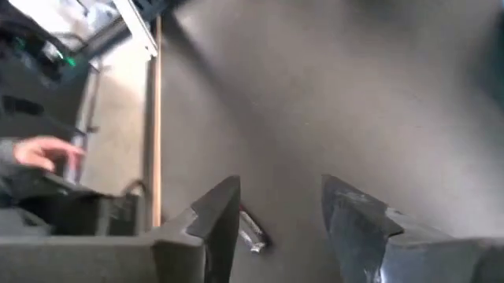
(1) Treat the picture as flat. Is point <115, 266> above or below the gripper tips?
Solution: below
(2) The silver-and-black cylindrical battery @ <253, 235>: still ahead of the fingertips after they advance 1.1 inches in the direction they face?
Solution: yes
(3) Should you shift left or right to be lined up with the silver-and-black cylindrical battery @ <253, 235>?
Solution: left
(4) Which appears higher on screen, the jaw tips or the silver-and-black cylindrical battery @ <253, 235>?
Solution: the jaw tips
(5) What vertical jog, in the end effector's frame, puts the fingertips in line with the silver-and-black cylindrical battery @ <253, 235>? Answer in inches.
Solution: 3.0 inches down
